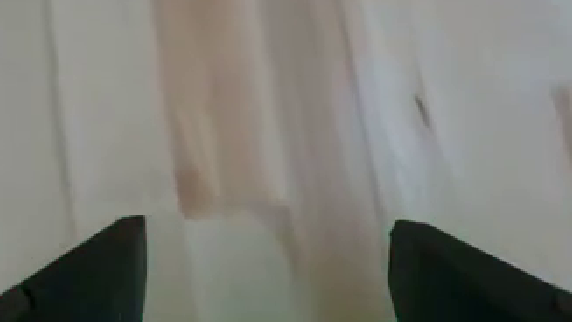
Camera-to-spot at 474,293 range? Measure in m.
Answer: ~0.080 m.
Where along the depth axis is the spot at 406,2, counting from the camera? Measure in m.
Answer: ~0.242 m.
If I'm looking through this camera, how far away is the spot at 308,284? Measure in m.
Answer: ~0.226 m.
Say the depth of the spot at 198,165. Measure in m.
Answer: ~0.228 m.
Estimate the distance between the camera and the spot at 327,254. Measure in m.
Answer: ~0.228 m.
please estimate depth for the spot at 502,123
Measure in m.
Answer: ~0.239 m.
